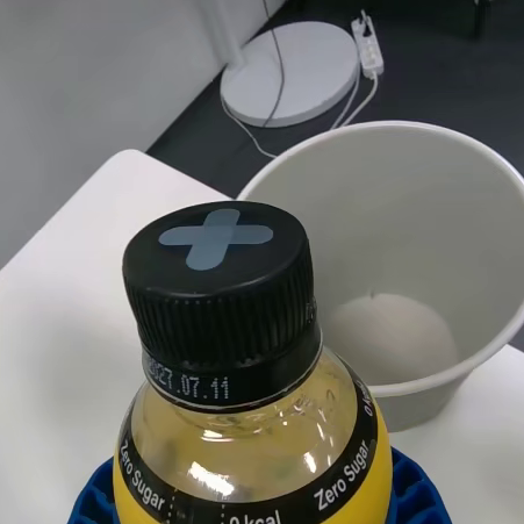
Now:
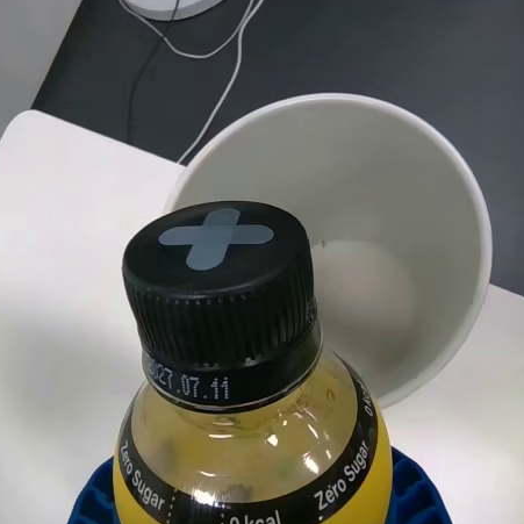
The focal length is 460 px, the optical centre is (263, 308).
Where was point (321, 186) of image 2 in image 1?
[381, 223]
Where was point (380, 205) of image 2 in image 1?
[435, 251]
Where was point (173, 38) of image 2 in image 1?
[262, 141]
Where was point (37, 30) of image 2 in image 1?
[149, 116]
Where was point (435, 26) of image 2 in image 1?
hidden
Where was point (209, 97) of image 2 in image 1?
hidden
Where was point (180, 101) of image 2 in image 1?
hidden
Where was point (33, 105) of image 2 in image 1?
hidden
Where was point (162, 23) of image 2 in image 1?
[255, 128]
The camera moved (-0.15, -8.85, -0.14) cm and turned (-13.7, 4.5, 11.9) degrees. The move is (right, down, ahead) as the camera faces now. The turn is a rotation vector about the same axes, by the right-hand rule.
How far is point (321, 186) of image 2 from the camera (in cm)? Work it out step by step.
In image 1: (381, 223)
Lens distortion: small
Corrected for the turn = (381, 223) rotated by (13.7, -4.5, -11.9) degrees = (318, 84)
Parallax in y = 84 - 186 = -102 px
Pixels from centre = 84 - 308 = -224 px
Depth = (focal length * move down - pixels from centre * move ahead) / parallax = (460 * (-8.85) - (-224) * (-0.14)) / (-102) = (-4071 - 31.36) / (-102) = -4102.36 / (-102) = 40.2 cm
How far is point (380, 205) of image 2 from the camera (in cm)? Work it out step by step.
In image 1: (435, 251)
Lens distortion: small
Corrected for the turn = (435, 251) rotated by (13.7, -4.5, -11.9) degrees = (378, 104)
Parallax in y = 104 - 205 = -101 px
Pixels from centre = 104 - 308 = -204 px
Depth = (focal length * move down - pixels from centre * move ahead) / parallax = (460 * (-8.85) - (-204) * (-0.14)) / (-101) = (-4071 - 28.56) / (-101) = -4099.56 / (-101) = 40.6 cm
